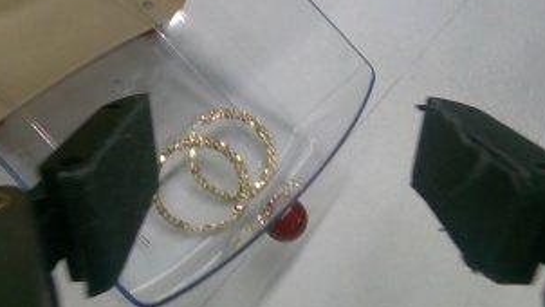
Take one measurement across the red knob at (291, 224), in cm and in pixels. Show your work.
True span ≈ 1.5 cm
Edges: (278, 238), (306, 210)
Span in pixels = √((306 - 278)² + (238 - 210)²) = 40 px
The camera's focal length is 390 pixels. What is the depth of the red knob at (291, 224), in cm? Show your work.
Distance from the camera = focal length × true span / span in pixels = 390 × 1.5 / 40 = 14.6 cm
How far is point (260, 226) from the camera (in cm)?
17.9
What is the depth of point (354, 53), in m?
0.250
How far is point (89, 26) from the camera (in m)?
0.193
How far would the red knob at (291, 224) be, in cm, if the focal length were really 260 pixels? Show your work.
Distance from the camera = focal length × true span / span in pixels = 260 × 1.5 / 40 = 9.8 cm
